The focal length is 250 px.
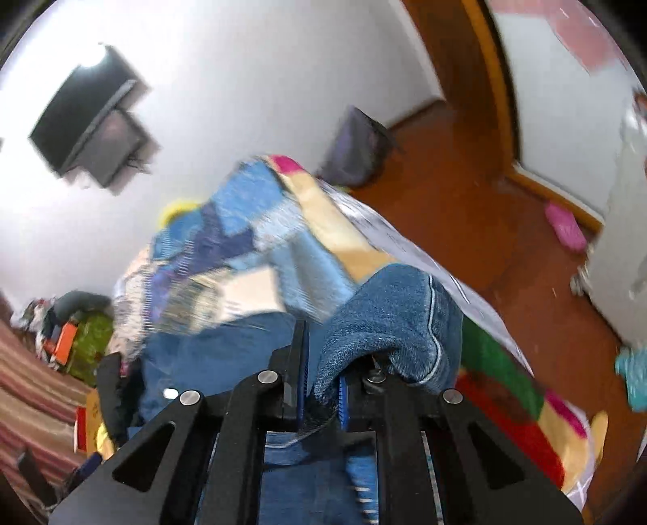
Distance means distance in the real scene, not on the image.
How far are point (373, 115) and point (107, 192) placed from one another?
5.843 ft

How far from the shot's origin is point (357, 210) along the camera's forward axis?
2.213 feet

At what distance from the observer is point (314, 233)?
1.771 ft

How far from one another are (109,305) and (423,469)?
208.0 cm

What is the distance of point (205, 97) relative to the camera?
1.026m

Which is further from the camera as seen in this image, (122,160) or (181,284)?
(122,160)

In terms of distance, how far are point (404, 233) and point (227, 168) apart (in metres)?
1.044

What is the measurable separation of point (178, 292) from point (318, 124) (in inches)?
52.68

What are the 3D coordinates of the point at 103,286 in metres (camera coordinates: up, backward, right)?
(-0.141, -1.311, -1.528)

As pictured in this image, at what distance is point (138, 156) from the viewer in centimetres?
103.7

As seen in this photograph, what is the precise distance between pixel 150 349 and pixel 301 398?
1.337ft

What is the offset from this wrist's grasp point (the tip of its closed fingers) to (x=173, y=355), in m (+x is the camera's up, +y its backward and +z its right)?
(-0.102, -0.199, -0.224)

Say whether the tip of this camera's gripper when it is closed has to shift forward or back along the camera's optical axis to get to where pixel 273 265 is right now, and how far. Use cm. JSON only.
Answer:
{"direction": "forward", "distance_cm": 27.1}

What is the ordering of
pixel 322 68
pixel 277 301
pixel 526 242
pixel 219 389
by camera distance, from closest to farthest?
pixel 219 389, pixel 277 301, pixel 526 242, pixel 322 68

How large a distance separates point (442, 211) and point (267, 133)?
104.4 cm

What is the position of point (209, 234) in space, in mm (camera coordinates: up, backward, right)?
(94, -670, -305)

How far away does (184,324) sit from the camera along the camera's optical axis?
38.4 cm

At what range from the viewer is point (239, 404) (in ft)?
0.199

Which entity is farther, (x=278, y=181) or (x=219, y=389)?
(x=278, y=181)

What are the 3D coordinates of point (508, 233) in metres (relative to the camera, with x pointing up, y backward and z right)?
(0.131, -0.754, 0.747)

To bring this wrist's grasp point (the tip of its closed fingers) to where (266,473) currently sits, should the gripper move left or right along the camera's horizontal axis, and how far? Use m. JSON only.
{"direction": "left", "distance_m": 0.043}

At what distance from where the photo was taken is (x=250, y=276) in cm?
38.4

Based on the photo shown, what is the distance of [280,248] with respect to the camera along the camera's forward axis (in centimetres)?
53.2

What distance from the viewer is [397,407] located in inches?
2.32

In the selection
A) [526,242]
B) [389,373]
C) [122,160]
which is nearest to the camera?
[389,373]

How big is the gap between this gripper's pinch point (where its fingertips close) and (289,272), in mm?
238
